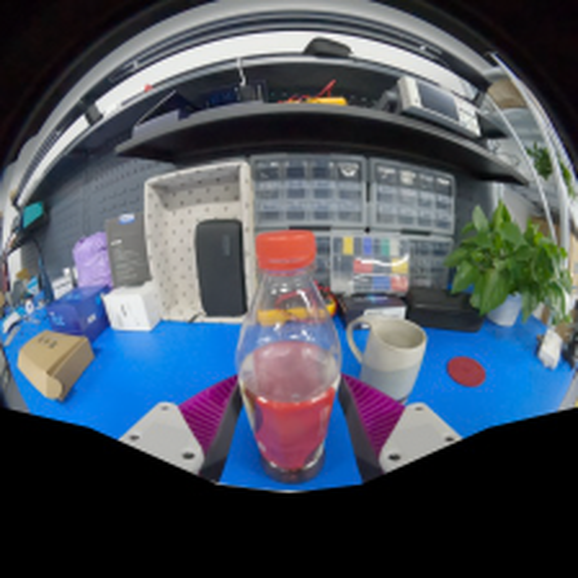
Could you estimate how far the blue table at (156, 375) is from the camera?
Roughly 31.4 centimeters

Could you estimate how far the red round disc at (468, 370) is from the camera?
Roughly 28.5 centimeters

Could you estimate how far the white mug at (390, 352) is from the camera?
Roughly 22.4 centimeters

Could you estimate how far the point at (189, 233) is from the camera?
Roughly 50.4 centimeters

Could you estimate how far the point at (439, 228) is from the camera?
Roughly 51.0 centimeters

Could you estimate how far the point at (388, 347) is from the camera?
Roughly 22.6 centimeters

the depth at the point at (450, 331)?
Roughly 41.9 centimeters

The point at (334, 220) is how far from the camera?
Roughly 50.9 centimeters

